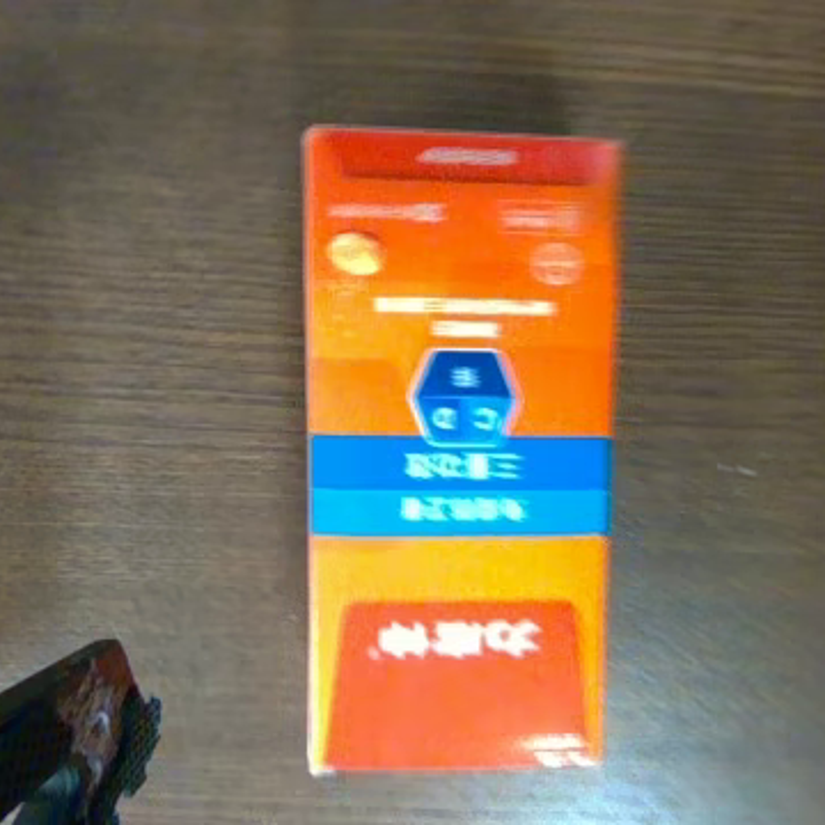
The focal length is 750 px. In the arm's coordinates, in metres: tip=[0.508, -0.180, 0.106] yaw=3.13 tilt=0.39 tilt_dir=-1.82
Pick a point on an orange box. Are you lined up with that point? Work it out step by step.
Orange box: pixel (457, 436)
Spot straight below the gripper: (458, 547)
Gap right in the image ≈ -0.001 m
Gap up in the image ≈ 0.026 m
Image right, in the arm's axes = (cos(yaw), sin(yaw)) = (cos(3.13), sin(3.13)) = (-1.000, 0.012)
Image up, in the arm's axes = (-sin(yaw), cos(yaw)) = (-0.012, -1.000)
Move = gap right × image right + gap up × image up = -0.001 × (-1.000, 0.012) + 0.026 × (-0.012, -1.000) = (0.001, -0.026) m
Goal = tip + move = (0.508, -0.180) + (0.001, -0.026) = (0.509, -0.206) m
Distance to move = √(0.001² + (-0.026)²) = 0.026 m
Lined up (within 0.02 m)? 0.026 ≥ 0.02, so no
